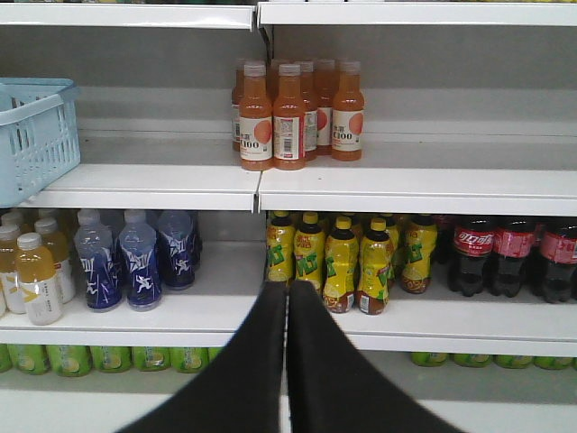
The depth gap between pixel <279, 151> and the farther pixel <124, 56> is 16 cm.
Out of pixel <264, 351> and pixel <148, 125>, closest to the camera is pixel <264, 351>.
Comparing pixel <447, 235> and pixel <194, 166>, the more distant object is pixel <447, 235>.
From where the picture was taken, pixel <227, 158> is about 96 cm away.
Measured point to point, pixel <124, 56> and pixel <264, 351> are 109 cm apart.
